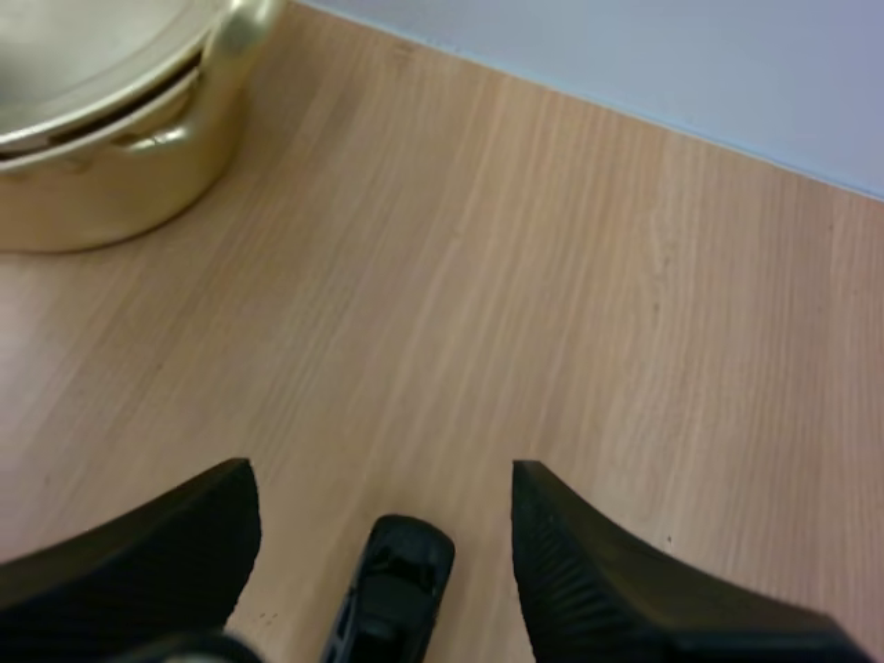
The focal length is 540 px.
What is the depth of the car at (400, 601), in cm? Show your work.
True span ≈ 2.6 cm
Edge pixels: (352, 584), (437, 614)
Span in pixels = √((437 − 352)² + (614 − 584)²) = 90 px
Depth = focal length × true span / span in pixels = 540 × 2.6 / 90 = 15.6 cm
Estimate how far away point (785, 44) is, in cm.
20.3
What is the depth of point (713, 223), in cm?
23.5
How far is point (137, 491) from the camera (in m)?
0.172
